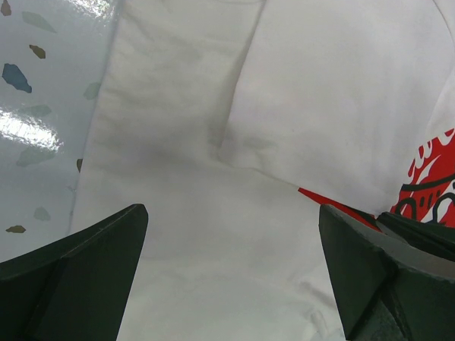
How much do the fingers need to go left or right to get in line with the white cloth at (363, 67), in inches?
About 4.0 in to the right, I think.

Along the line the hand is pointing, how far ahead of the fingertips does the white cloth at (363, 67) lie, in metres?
About 0.131 m.

